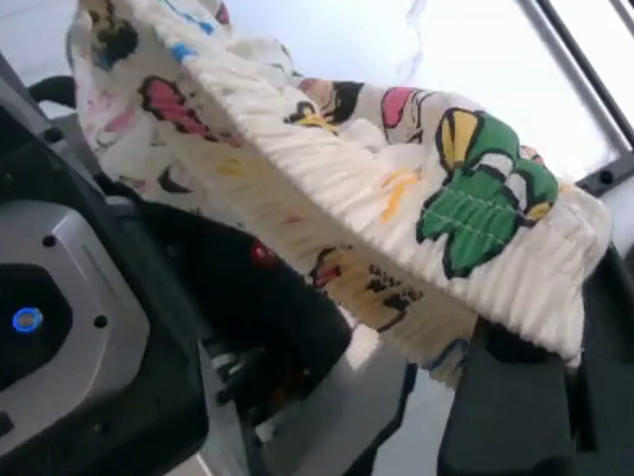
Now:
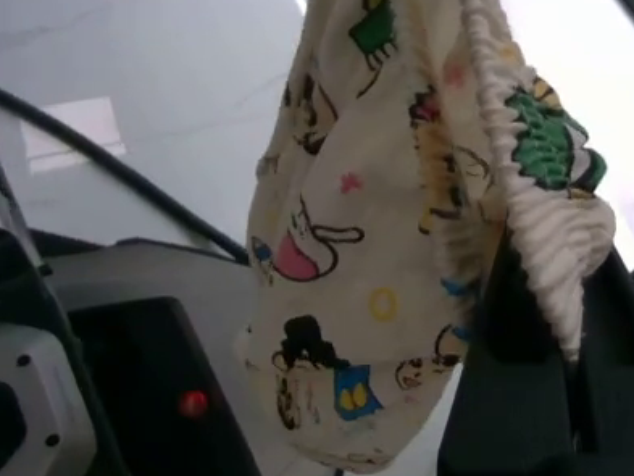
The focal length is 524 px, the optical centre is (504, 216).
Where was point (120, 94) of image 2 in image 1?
out of view
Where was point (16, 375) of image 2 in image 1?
[46, 256]
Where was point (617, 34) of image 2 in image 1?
out of view
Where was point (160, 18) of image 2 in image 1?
out of view
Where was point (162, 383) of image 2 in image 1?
[232, 233]
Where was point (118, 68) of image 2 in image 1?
out of view
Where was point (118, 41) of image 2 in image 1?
out of view
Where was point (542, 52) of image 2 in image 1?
out of view
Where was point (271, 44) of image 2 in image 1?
out of view
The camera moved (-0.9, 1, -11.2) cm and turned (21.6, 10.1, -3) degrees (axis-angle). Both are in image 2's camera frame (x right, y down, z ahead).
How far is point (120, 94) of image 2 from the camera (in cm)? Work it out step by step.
Match in image 1: out of view, so can't triangulate
Estimated depth ≈ 93.3 cm
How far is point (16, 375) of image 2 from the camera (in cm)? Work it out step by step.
Match in image 1: (46, 256)
Lens distortion: too large to triangulate
Estimated depth ≈ 34.5 cm
